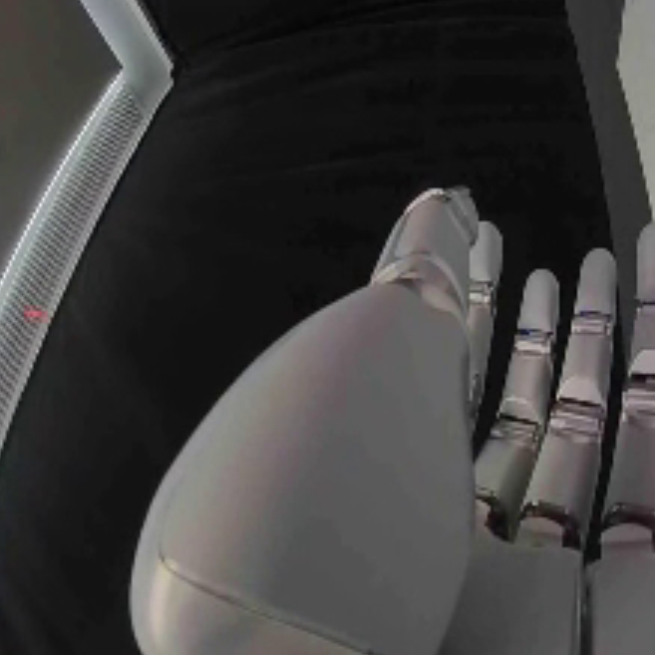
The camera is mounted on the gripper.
Tell me the distance between the camera and the spot at [563, 240]. A rough figure will do. Tell me briefly.
Maybe 571 millimeters.
How far is the spot at [151, 43] from where the picture was taken? A rough figure will do. Tell me briefly.
About 1379 millimeters.
Camera-wise, the spot at [180, 369] or the spot at [16, 115], which is closer? Tell me briefly.
The spot at [180, 369], I think.
Say how far the spot at [264, 82] is from the spot at [471, 168]. A rough figure will do. Tell me briefly.
Just about 720 millimeters.
Check which of the spot at [471, 168] and the spot at [264, 82] is farther from the camera. Answer in a sentence.
The spot at [264, 82] is further away.
Range to the spot at [494, 28]? A rough figure will do. Tell me briefly.
Estimated at 801 millimeters.
Please compute the straight-line distance between the spot at [16, 115] and the spot at [180, 369]. A rough figure will do. Tell me briefly.
917 millimeters or so.
